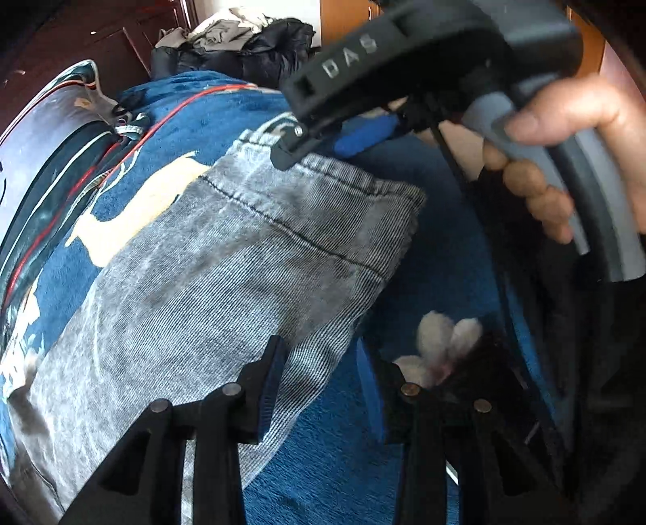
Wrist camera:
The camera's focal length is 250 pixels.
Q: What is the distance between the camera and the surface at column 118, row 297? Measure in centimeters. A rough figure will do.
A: 13
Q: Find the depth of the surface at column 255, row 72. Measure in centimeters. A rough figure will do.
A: 43
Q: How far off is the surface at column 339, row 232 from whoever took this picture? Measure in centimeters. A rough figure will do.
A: 15
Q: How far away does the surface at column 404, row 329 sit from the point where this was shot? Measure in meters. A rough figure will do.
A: 0.14
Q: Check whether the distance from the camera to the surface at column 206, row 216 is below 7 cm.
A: no
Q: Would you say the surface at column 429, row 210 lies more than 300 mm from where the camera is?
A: no
